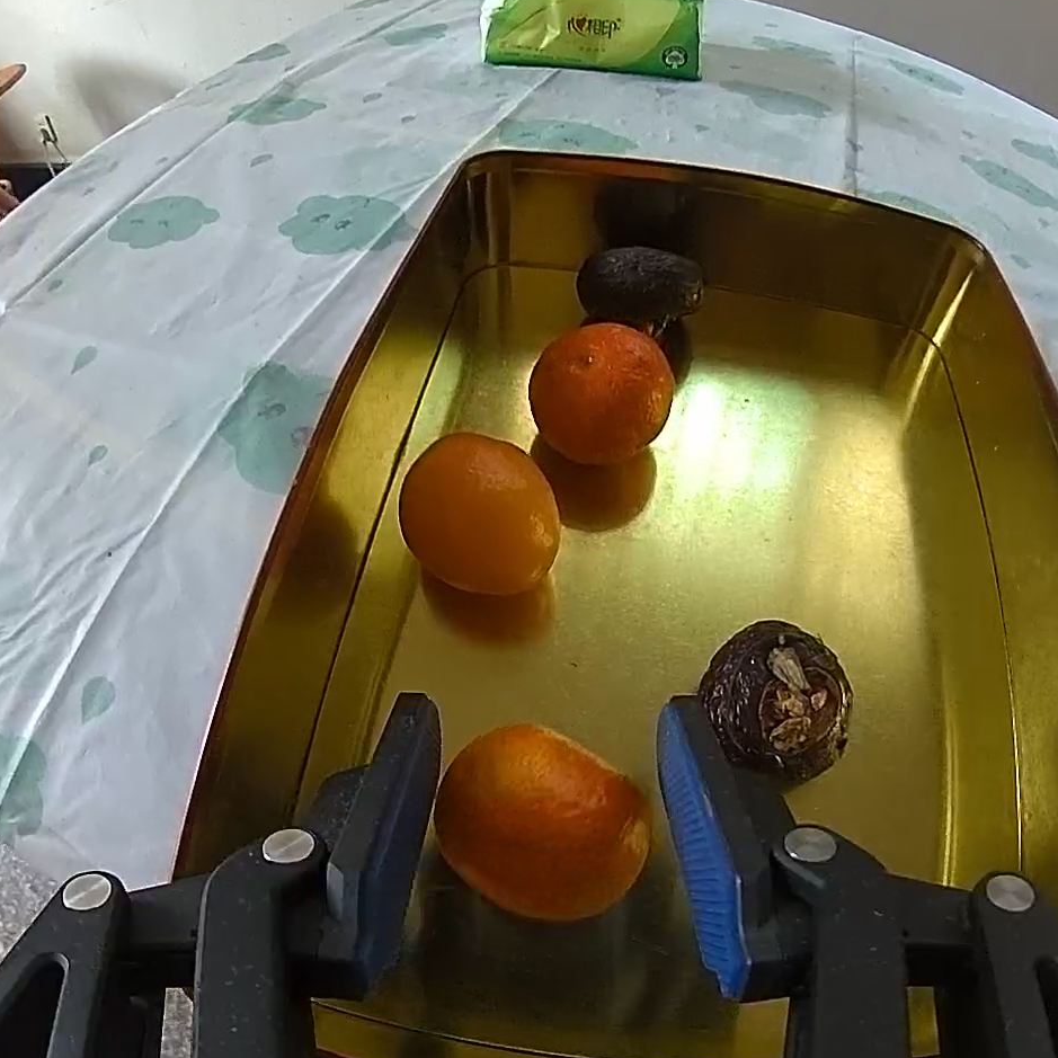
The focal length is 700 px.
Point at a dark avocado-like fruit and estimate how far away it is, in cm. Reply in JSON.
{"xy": [641, 285], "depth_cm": 19.7}
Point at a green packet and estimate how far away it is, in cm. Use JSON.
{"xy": [594, 32], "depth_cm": 33.5}
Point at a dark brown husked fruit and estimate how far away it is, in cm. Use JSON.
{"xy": [776, 702], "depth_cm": 13.4}
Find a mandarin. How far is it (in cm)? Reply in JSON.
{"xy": [543, 820], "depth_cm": 9.8}
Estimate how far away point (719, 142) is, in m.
0.30
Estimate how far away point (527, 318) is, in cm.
22.3
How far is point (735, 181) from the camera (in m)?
0.19
